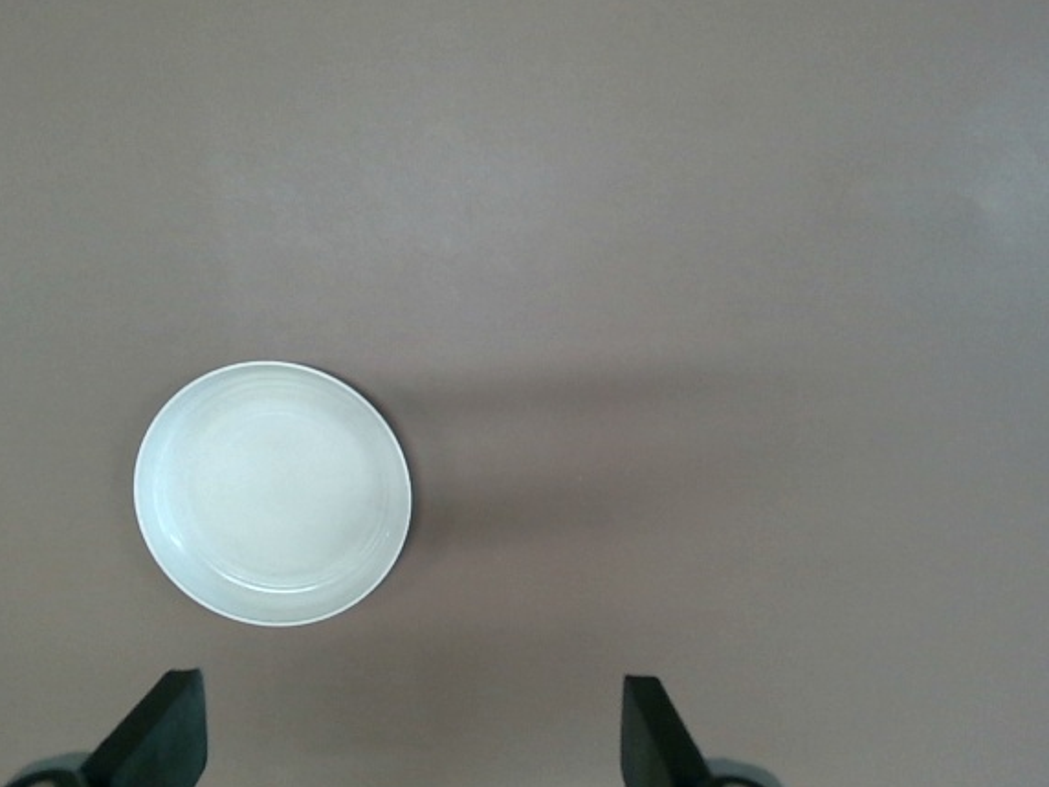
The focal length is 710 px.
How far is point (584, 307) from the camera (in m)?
0.511
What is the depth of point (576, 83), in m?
0.481
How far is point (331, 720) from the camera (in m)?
0.572
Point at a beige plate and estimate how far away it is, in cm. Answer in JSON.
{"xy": [274, 494], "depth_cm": 53.1}
